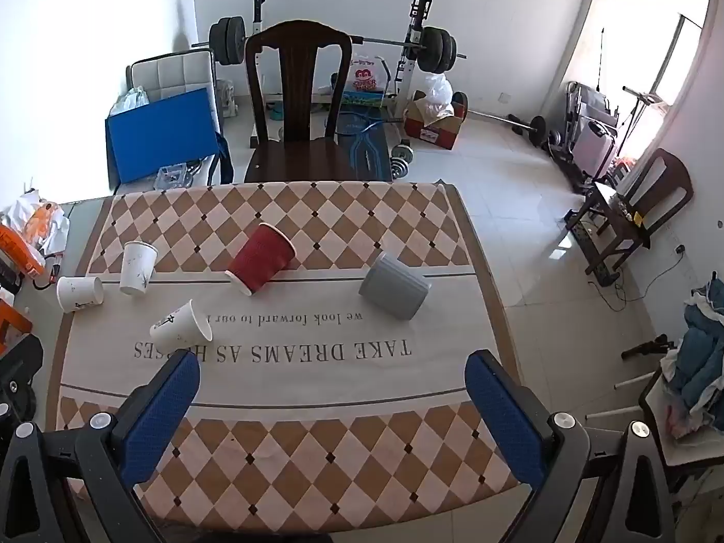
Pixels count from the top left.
- If the aim is to nudge the red ribbed cup @ x=260, y=258 so it ends up further from the grey cup @ x=395, y=286, should the gripper contact the red ribbed cup @ x=260, y=258 on its right or left side from the camera's perspective?
- right
- Approaching the grey cup @ x=395, y=286 to sweep it over to the red ribbed cup @ x=260, y=258: come at it from the left or right, in camera terms?
- right
